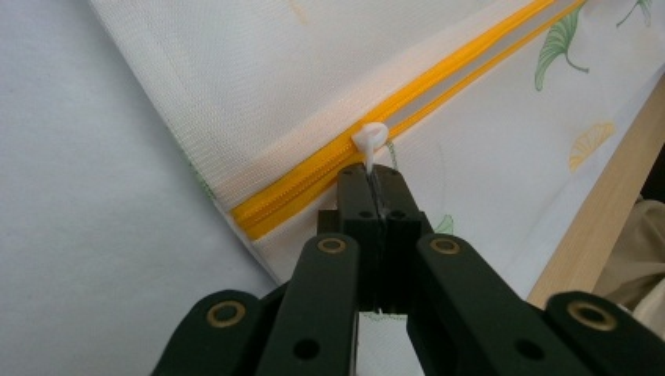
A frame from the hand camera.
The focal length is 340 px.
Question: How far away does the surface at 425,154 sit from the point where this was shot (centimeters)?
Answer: 15.2

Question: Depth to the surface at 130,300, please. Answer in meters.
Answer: 0.101

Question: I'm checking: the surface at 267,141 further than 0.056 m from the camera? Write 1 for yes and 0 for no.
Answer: 1

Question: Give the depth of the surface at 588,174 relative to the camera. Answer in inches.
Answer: 8.9

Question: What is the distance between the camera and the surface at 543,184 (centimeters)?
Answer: 20.1

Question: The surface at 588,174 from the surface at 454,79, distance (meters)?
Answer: 0.135

